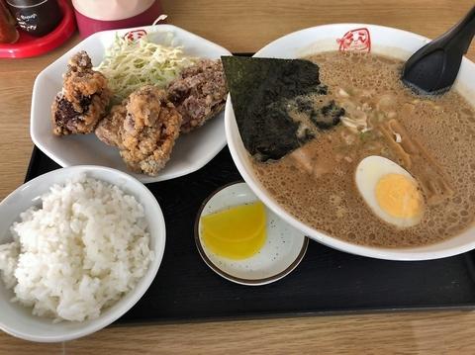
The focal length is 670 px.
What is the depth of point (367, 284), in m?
0.490
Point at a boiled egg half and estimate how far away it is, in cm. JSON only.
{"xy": [389, 191], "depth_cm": 49.5}
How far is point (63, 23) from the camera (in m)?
0.657
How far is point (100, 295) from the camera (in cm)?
46.5
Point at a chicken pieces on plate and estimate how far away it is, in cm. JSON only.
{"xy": [142, 130], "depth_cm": 51.9}
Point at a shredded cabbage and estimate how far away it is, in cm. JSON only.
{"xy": [142, 63], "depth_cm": 60.8}
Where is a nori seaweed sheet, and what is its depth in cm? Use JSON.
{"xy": [269, 102], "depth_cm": 53.7}
